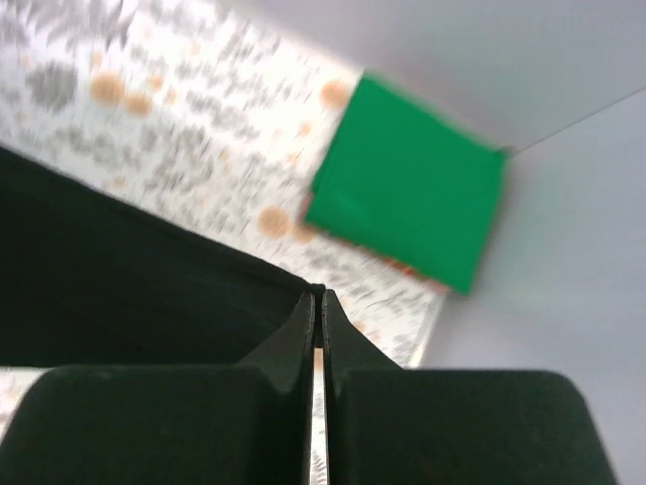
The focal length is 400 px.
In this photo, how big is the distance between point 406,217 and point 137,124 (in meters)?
0.358

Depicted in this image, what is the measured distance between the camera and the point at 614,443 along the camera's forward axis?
0.284 meters

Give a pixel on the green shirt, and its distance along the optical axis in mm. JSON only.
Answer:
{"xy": [409, 198], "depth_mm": 513}

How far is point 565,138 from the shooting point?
507 mm

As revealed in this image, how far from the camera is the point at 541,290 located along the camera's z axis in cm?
42.1

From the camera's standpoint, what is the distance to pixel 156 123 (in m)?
0.498

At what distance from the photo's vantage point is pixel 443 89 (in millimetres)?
552

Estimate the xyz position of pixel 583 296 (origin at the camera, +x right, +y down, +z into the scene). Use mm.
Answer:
(244, 46, 367)

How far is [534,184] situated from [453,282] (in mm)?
170

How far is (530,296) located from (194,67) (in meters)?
0.500

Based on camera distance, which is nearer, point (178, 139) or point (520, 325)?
point (520, 325)

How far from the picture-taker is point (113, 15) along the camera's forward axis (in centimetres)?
50.4

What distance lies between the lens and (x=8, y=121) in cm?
46.0

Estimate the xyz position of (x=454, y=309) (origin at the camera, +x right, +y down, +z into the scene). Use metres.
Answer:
(0.182, 0.087, 0.548)

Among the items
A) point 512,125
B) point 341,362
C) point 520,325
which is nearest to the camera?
point 341,362

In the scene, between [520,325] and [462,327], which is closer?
[520,325]

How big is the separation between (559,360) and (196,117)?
49.1 cm

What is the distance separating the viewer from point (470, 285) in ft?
1.742
